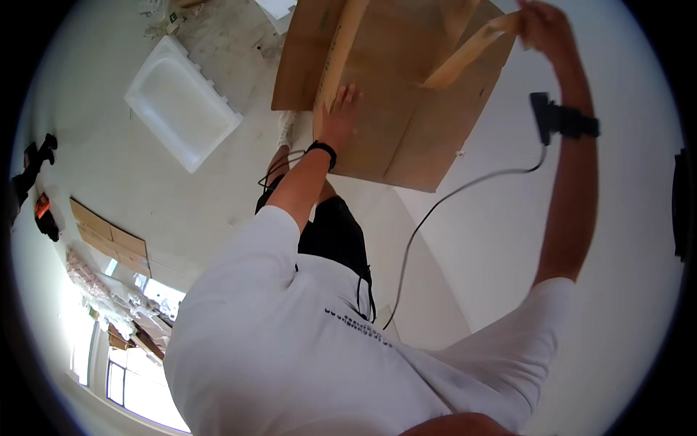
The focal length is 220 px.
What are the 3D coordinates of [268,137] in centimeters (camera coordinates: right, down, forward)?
(-45.1, -37.9, 113.6)

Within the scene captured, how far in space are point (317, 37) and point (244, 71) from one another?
42.5 cm

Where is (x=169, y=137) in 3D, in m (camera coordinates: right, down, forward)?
(-0.981, -0.373, 0.872)

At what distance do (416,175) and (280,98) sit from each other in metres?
0.71

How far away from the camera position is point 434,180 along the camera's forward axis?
0.81 meters

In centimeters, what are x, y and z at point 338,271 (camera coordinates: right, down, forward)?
(-3.1, 16.0, 53.3)

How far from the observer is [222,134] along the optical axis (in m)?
1.03

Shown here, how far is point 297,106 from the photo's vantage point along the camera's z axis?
40.65 inches

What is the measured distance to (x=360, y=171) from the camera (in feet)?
2.37

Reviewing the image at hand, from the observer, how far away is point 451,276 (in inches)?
34.98

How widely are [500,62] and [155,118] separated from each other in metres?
1.60

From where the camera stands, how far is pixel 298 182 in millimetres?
375

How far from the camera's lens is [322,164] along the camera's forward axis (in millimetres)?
442

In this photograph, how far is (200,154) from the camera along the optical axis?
1.03m

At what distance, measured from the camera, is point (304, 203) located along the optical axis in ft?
1.22
